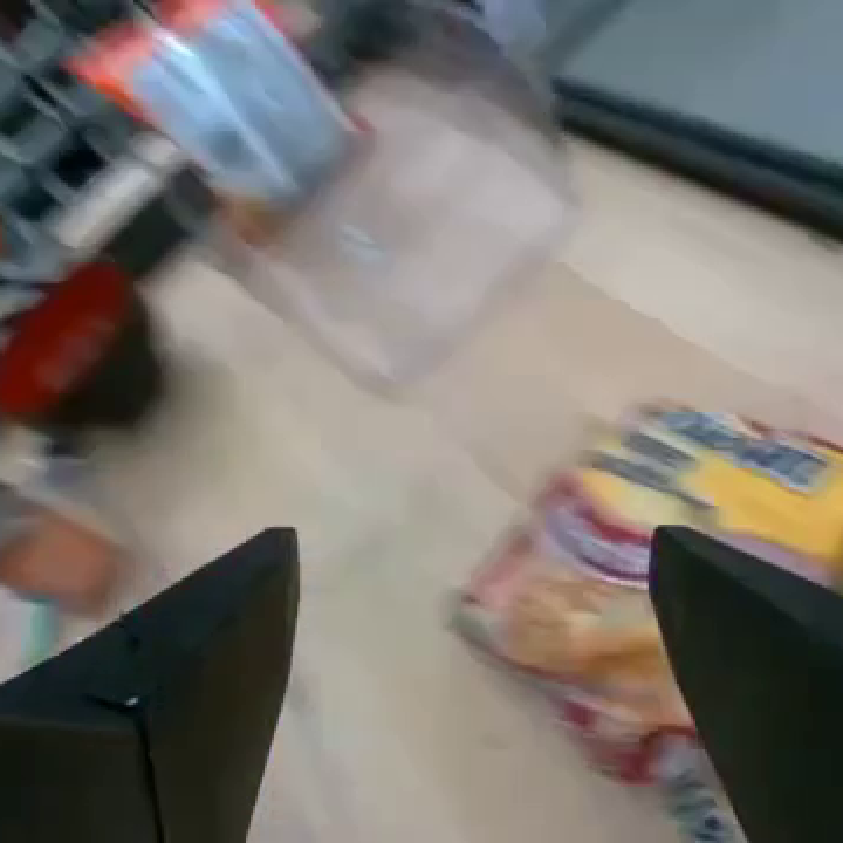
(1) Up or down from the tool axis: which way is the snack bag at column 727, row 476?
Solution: In the gripper frame, the vertical direction toward the snack bag at column 727, row 476 is down.
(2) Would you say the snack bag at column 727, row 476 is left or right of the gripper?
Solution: The snack bag at column 727, row 476 is positioned to the gripper's right.
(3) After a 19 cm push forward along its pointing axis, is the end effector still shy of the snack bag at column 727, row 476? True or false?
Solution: false
